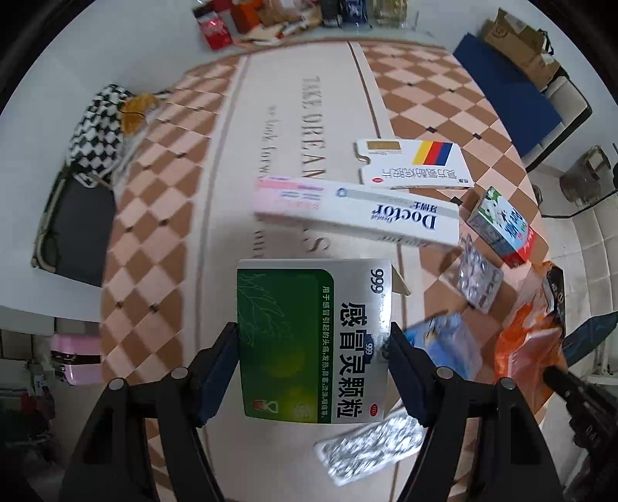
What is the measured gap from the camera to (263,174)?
30.5 centimetres

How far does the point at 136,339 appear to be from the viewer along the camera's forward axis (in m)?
0.270

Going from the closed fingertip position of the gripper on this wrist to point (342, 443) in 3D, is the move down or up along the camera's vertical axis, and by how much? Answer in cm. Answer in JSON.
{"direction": "down", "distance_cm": 17.1}

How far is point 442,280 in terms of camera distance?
0.240 metres

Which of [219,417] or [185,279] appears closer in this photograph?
[219,417]

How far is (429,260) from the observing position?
0.816 feet

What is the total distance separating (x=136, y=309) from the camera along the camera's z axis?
0.923ft

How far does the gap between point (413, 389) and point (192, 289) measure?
281 millimetres

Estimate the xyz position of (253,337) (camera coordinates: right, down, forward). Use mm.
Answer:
(-27, 35, 103)

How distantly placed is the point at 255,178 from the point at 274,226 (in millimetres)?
82

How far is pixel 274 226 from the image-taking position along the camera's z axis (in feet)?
0.929

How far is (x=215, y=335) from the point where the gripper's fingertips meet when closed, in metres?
0.180

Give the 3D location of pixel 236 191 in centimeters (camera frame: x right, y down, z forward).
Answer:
(-10.3, -9.7, 30.4)

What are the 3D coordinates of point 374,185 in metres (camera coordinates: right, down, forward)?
(0.077, -0.094, 0.273)

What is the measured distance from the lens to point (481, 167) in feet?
0.883

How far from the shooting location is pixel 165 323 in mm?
271

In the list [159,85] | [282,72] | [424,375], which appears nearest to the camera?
[424,375]

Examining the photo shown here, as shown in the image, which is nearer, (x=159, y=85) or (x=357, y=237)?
(x=357, y=237)

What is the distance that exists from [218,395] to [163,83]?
121.4 centimetres

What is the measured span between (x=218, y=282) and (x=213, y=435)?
206 millimetres

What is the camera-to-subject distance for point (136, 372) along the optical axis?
0.258 metres

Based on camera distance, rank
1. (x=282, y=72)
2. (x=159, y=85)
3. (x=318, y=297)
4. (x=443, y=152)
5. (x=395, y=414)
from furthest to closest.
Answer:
(x=159, y=85), (x=282, y=72), (x=443, y=152), (x=395, y=414), (x=318, y=297)

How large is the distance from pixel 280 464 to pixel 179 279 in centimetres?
27.3

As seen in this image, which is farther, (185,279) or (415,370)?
(185,279)

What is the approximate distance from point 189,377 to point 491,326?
0.975 ft

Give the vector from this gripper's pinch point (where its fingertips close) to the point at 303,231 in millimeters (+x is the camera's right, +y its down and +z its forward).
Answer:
(-9, -71, 146)

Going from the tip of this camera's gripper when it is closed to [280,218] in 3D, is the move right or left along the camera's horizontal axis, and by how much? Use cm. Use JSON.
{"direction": "left", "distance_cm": 3.6}
